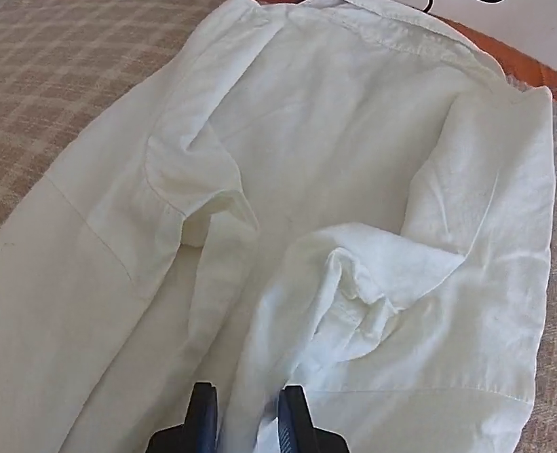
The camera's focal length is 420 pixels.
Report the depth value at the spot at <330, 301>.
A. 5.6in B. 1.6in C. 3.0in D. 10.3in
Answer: A.
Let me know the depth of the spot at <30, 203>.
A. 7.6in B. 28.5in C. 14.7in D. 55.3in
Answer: A.
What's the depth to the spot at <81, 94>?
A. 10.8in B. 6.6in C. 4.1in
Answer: A.
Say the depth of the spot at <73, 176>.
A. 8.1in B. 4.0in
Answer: A.
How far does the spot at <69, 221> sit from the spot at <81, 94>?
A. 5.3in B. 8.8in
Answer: A.
